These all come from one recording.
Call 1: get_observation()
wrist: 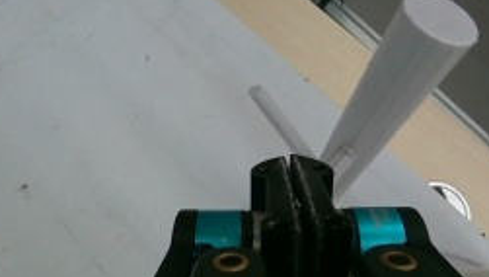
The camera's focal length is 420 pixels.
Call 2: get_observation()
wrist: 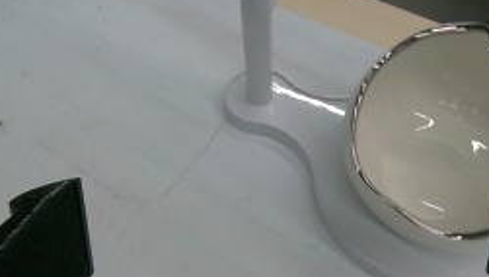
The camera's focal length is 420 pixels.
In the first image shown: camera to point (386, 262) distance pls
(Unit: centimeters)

7.0 cm.

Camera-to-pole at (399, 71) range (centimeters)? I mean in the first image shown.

11.1 cm.

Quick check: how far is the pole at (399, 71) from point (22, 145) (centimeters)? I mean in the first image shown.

33.5 cm.

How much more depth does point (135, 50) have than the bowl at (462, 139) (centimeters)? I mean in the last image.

10.3 cm.

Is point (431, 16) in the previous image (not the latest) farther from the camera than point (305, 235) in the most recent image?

No.

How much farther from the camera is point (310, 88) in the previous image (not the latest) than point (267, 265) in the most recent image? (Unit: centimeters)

9.5 cm.

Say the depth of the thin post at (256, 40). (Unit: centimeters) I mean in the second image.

29.2 cm.

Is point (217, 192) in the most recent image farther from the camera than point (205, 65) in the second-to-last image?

No.

